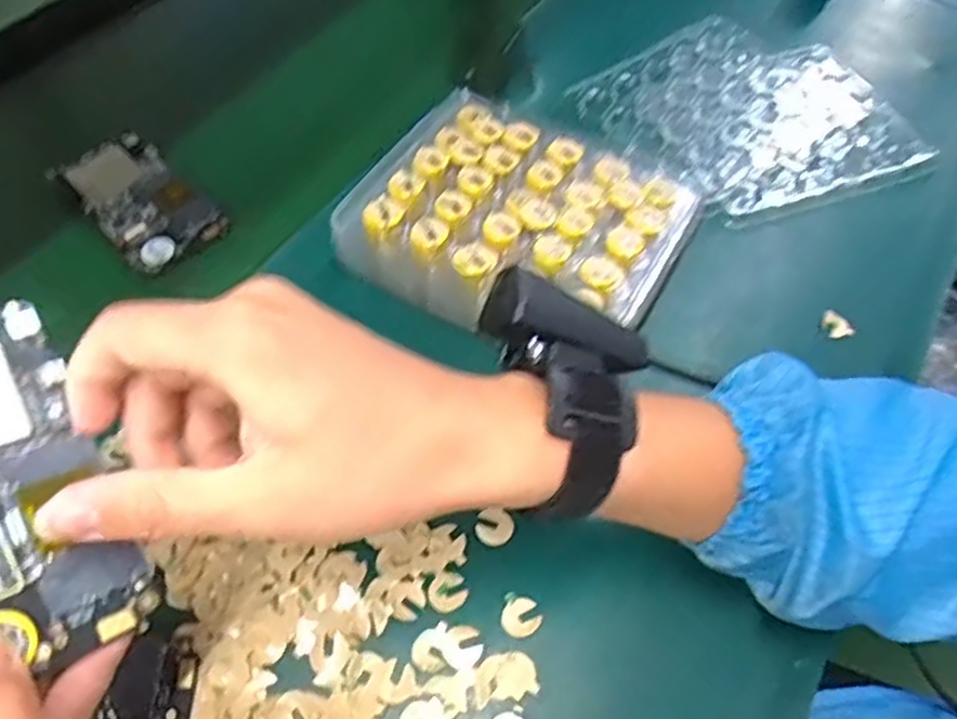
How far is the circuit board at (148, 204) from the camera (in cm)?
49.8
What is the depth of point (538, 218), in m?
0.43
